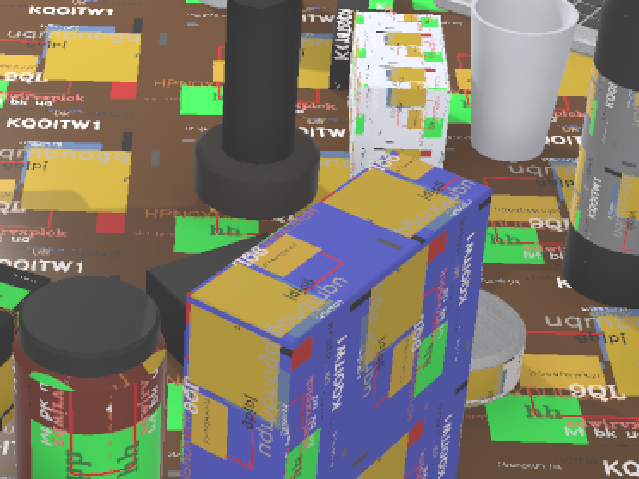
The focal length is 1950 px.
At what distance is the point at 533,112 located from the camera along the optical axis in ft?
4.440

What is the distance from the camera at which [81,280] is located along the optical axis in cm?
98.4

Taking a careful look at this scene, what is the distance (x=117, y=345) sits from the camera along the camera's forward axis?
93.9 cm

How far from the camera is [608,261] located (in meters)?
1.218
